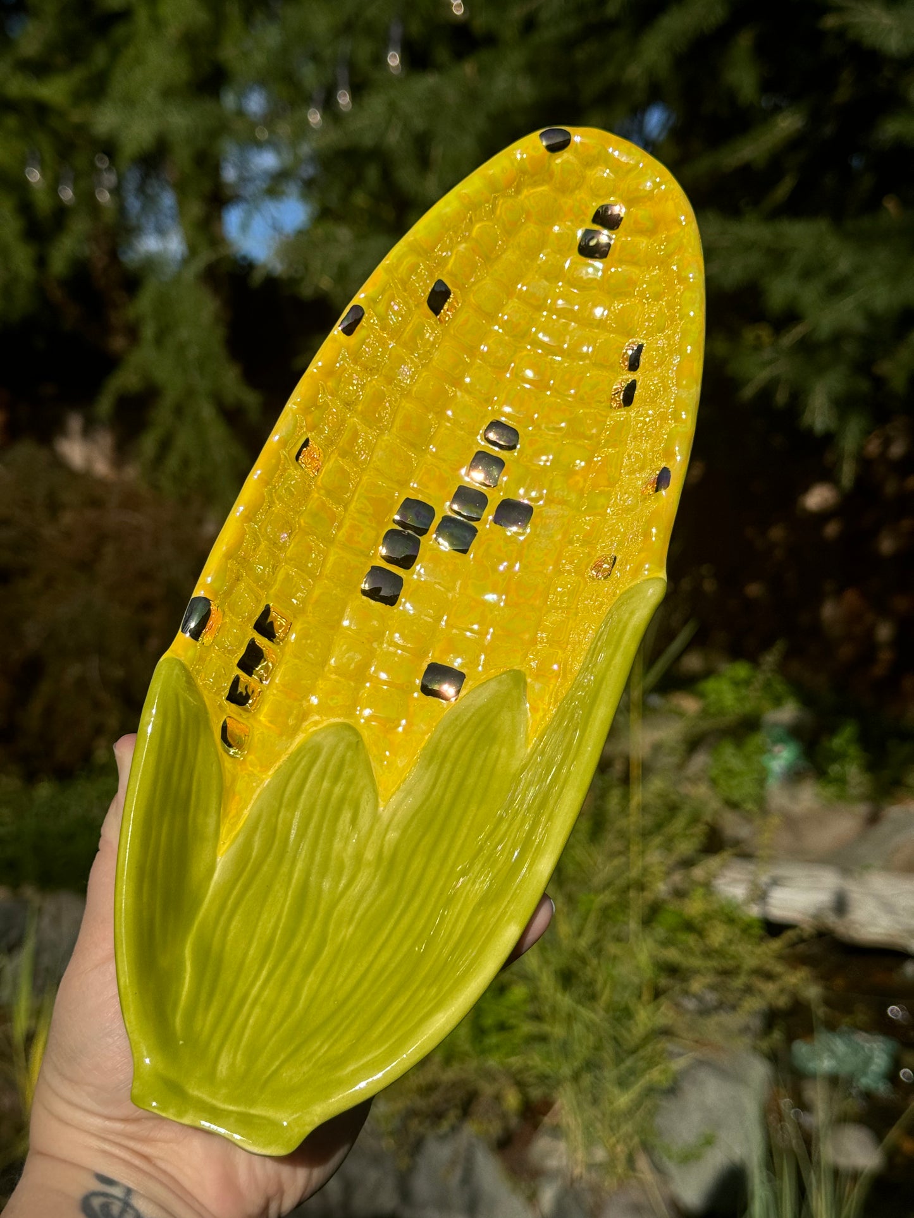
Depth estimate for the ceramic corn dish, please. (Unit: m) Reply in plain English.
0.230 metres from the camera.

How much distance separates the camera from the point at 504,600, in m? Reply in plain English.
0.232 metres, roughly.

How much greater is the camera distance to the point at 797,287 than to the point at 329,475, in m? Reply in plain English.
It's 0.110 metres farther away.

